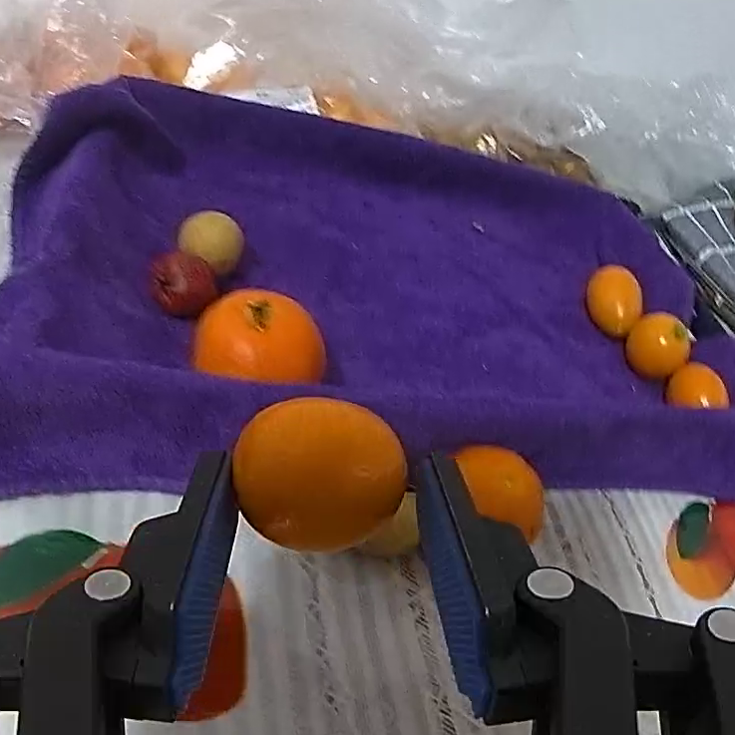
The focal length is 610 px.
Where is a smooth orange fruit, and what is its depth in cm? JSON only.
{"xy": [249, 333], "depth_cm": 17.8}
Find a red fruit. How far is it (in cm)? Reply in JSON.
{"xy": [183, 288], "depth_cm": 21.3}
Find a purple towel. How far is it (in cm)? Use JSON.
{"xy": [438, 270], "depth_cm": 30.0}
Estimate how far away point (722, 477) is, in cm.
22.7
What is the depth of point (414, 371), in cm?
23.6
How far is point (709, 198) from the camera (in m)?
0.426
